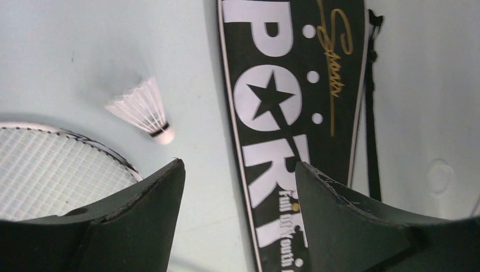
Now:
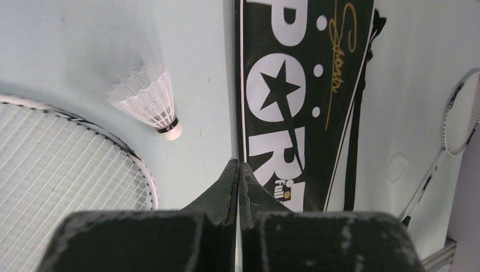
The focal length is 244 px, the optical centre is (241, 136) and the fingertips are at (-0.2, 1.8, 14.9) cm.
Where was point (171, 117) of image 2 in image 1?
[161, 122]
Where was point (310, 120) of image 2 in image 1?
[311, 127]
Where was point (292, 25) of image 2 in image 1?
[276, 37]
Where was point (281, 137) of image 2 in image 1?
[279, 146]
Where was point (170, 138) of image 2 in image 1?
[163, 142]
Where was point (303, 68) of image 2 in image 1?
[295, 76]
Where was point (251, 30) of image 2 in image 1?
[233, 47]
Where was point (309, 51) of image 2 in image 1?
[300, 59]
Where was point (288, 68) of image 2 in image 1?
[278, 78]
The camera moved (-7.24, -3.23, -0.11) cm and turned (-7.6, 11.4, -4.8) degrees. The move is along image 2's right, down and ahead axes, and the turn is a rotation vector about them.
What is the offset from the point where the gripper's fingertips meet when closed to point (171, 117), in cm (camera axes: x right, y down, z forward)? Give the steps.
Same point in image 1: (161, 122)
Lens distortion: small
Corrected for the turn = (161, 122) rotated by (7.6, -11.4, 4.8) degrees = (104, 76)
Parallax in x = 104 - 171 = -67 px
Pixels from centre = 104 - 241 = -137 px
Depth = (focal length * move right - pixels from centre * move ahead) / parallax = (244 * (-7.24) - (-137) * (-0.11)) / (-67) = (-1766.56 - 15.07) / (-67) = -1781.63 / (-67) = 26.6 cm
Right of the camera = (x - centre x) * depth / focal length = (171 - 241) * 26.6 / 244 = -7.6 cm
Down from the camera = (y - centre y) * depth / focal length = (117 - 136) * 26.6 / 244 = -2.1 cm
Offset = (right, down, depth) - fingertips = (-7.6, -2.1, 26.6) - (-0.2, 1.8, 14.9) = (-7.4, -3.9, 11.7) cm
Between the fingers? no
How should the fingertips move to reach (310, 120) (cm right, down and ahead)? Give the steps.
Same point in image 1: (311, 127)
Lens distortion: small
Corrected for the turn = (311, 127) rotated by (7.6, -11.4, 4.8) degrees = (263, 99)
Parallax in x = 263 - 310 = -47 px
Pixels from centre = 263 - 241 = 22 px
Depth = (focal length * move right - pixels from centre * move ahead) / parallax = (244 * (-7.24) - 22 * (-0.11)) / (-47) = (-1766.56 - (-2.42)) / (-47) = -1764.14 / (-47) = 37.5 cm
Right of the camera = (x - centre x) * depth / focal length = (310 - 241) * 37.5 / 244 = 10.6 cm
Down from the camera = (y - centre y) * depth / focal length = (120 - 136) * 37.5 / 244 = -2.5 cm
Offset = (right, down, depth) - fingertips = (10.6, -2.5, 37.5) - (-0.2, 1.8, 14.9) = (10.8, -4.3, 22.6) cm
Between the fingers? no
